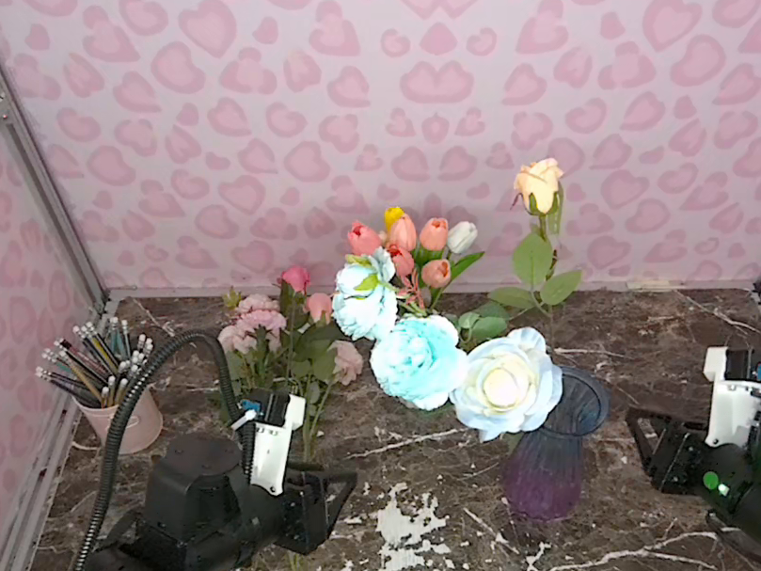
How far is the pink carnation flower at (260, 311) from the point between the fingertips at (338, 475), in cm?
42.6
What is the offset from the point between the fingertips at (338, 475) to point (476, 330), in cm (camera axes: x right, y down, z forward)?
12.9, -14.6, -12.0
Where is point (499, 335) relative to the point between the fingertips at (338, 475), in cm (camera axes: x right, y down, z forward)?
14.4, -14.1, -15.8
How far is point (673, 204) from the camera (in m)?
1.148
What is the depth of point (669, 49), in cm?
95.1
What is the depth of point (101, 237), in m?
1.188
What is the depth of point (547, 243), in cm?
77.4
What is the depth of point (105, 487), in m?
0.504
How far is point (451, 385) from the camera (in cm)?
56.9
